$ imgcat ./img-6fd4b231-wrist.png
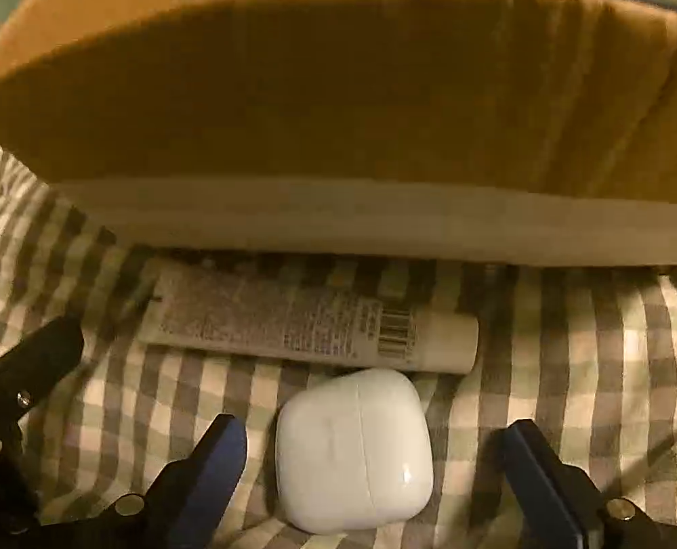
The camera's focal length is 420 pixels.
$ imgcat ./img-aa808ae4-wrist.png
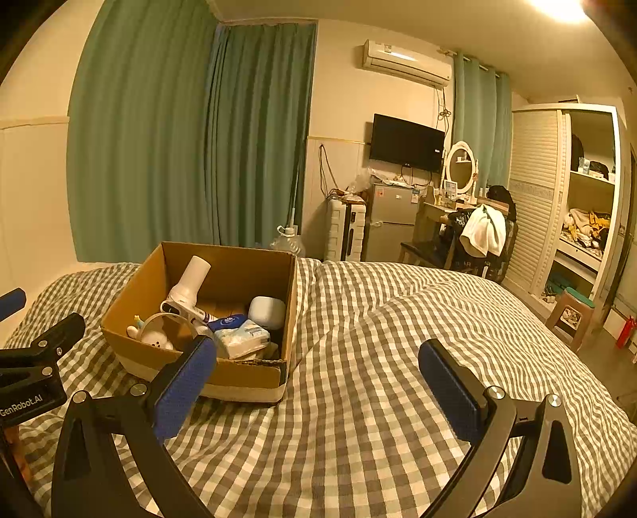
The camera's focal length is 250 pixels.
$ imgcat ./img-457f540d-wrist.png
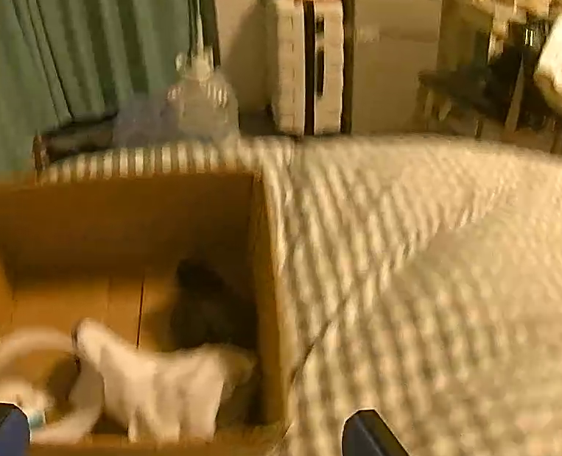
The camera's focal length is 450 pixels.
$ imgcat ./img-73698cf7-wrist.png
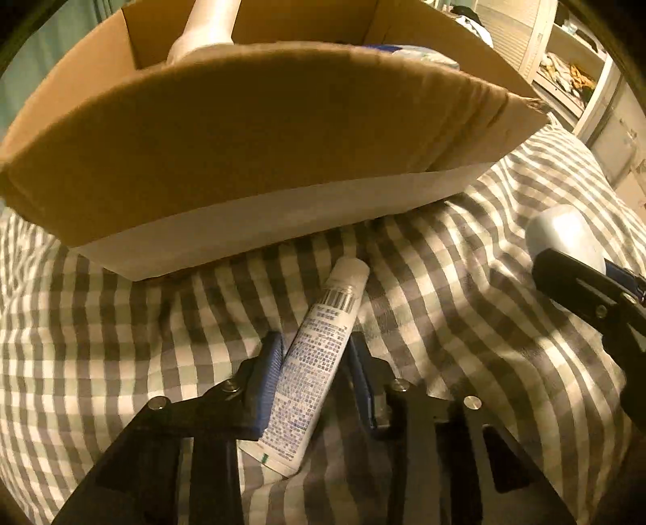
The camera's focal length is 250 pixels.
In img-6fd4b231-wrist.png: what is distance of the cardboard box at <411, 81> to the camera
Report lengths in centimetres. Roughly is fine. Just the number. 5
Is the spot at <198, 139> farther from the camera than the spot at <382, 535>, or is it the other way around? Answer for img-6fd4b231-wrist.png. spot at <382, 535>
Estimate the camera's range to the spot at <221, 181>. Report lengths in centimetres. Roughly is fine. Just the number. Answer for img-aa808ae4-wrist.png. 210
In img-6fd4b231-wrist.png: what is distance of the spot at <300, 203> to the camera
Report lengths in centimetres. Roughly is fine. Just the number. 8
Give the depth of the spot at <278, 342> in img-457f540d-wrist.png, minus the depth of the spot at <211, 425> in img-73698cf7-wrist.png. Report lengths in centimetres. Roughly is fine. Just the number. 17
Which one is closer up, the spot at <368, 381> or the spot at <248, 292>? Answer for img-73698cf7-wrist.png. spot at <368, 381>
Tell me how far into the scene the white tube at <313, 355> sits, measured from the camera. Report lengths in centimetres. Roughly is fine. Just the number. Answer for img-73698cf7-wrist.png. 10
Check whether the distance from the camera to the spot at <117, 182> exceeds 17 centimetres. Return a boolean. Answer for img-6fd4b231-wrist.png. false
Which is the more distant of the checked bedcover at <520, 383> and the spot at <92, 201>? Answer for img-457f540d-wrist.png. spot at <92, 201>
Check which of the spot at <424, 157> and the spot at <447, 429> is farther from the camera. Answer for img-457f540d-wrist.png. spot at <424, 157>
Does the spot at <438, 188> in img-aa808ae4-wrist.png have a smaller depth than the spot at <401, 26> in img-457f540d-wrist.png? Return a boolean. false
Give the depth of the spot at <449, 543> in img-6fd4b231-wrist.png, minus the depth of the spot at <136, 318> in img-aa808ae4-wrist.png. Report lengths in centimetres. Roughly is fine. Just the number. -16
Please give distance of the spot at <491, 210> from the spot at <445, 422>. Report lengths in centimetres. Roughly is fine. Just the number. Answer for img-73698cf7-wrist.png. 13
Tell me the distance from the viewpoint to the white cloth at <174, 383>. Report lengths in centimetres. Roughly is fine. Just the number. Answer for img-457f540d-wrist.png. 26
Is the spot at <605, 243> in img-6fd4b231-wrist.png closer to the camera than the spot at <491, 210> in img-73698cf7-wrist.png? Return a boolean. true
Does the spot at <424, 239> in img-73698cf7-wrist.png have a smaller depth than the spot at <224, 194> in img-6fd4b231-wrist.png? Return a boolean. false
